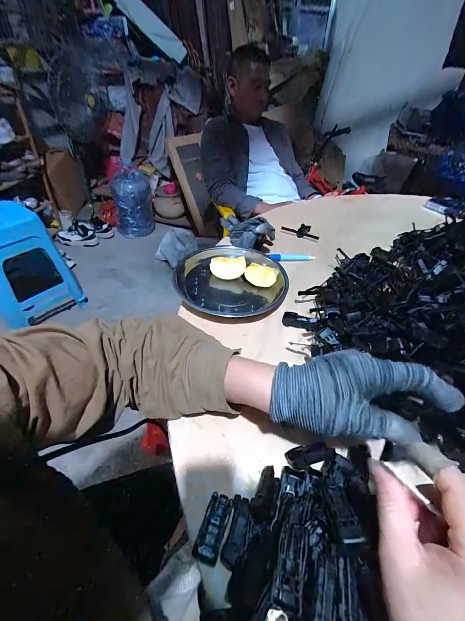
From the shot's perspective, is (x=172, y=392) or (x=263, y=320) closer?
(x=172, y=392)

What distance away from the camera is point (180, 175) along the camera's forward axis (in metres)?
2.259

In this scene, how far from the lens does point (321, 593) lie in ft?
0.584

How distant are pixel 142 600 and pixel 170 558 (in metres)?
0.053

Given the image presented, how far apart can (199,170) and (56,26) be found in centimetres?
119.7

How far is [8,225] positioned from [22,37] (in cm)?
165.6

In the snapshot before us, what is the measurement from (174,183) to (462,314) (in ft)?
8.187

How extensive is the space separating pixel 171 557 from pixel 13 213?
143.5 centimetres

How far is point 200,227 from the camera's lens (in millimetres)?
2668

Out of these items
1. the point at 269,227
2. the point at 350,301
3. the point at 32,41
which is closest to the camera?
the point at 350,301

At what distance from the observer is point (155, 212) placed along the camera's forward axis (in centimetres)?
243.3

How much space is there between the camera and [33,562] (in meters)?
0.363

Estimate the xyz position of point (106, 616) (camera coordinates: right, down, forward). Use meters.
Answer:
(-0.162, 0.392, 0.360)

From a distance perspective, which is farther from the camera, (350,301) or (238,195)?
(238,195)

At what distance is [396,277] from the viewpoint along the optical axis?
44.7cm

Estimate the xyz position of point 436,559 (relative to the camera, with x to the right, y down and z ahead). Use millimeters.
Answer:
(109, 134, 150)

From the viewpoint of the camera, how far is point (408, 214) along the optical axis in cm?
76.4

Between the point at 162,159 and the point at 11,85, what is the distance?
3.401 ft

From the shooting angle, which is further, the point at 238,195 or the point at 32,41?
the point at 32,41

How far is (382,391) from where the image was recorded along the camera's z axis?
0.220 meters

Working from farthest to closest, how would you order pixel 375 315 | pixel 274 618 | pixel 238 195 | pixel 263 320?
pixel 238 195, pixel 263 320, pixel 375 315, pixel 274 618

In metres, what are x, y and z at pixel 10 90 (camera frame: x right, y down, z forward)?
(-1.245, -1.234, 1.573)

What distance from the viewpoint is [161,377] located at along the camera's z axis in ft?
0.977
